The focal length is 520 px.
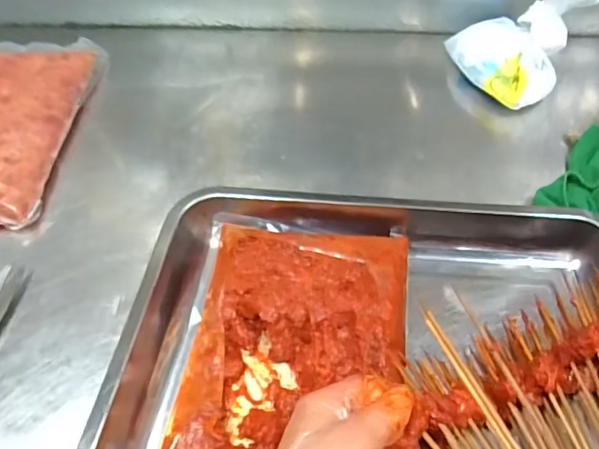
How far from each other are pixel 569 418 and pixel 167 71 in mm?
553

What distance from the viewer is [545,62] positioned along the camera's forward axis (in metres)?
0.55

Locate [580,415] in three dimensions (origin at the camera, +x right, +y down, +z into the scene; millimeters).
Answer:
(189, 129, 324)

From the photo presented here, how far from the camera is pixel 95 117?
62.4 centimetres

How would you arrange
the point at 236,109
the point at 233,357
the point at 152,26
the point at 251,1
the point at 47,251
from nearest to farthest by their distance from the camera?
1. the point at 233,357
2. the point at 47,251
3. the point at 236,109
4. the point at 251,1
5. the point at 152,26

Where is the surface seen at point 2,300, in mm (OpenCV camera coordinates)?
(-241, 63, 494)

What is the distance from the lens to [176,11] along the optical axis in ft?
2.29

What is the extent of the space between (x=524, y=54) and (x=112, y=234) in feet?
1.54

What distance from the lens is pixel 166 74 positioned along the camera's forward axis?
2.099 ft

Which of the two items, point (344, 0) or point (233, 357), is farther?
point (344, 0)

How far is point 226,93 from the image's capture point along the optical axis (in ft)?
2.01

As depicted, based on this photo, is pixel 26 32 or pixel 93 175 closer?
pixel 93 175

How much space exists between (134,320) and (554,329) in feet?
1.02

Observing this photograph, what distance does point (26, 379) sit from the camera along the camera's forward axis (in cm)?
45.3

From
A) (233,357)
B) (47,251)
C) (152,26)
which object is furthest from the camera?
(152,26)

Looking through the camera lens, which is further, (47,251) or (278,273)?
(47,251)

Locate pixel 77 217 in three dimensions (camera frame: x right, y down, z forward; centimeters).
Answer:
(-20.9, -0.7, 55.9)

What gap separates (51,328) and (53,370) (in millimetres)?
40

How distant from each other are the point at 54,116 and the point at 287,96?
239 mm

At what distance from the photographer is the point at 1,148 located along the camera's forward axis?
571 millimetres

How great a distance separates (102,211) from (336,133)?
244mm

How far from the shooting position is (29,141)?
57.7cm

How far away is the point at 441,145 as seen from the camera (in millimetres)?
543
